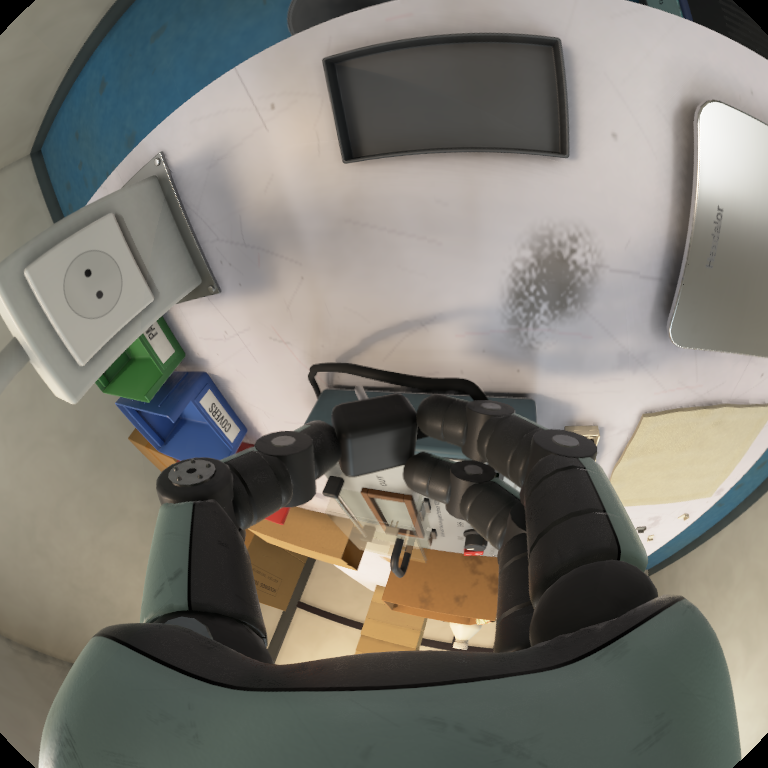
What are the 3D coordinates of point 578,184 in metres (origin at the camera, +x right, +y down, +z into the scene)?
(0.110, -0.113, 0.127)

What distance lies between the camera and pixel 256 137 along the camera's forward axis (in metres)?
0.153

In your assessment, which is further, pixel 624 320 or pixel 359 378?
pixel 359 378

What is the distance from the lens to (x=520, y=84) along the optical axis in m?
0.097

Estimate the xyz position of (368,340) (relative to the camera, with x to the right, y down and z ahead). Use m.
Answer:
(-0.013, -0.036, 0.257)

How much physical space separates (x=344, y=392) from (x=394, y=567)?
17.5 cm

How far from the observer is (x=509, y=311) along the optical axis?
201 mm

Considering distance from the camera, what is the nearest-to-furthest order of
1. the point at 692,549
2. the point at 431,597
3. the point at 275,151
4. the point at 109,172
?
1. the point at 275,151
2. the point at 431,597
3. the point at 109,172
4. the point at 692,549

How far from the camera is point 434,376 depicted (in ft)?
0.868

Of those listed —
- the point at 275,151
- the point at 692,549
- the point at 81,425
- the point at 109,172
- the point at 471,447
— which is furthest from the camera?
the point at 692,549

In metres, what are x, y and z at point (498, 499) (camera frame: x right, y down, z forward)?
(0.045, 0.045, 0.111)

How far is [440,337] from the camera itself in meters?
0.235

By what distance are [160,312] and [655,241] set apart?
370mm

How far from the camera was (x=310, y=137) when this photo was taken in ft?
0.490

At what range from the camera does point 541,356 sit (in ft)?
0.714

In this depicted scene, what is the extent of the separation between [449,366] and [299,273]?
142 millimetres

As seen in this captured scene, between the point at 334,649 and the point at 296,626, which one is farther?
the point at 296,626

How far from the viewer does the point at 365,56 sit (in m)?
0.104

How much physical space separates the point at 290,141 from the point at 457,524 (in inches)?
14.58

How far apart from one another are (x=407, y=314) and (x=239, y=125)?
7.51 inches

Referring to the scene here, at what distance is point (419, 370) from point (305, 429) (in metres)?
0.148

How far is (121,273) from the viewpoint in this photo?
0.166 m

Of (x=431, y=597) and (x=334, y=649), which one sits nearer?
(x=431, y=597)
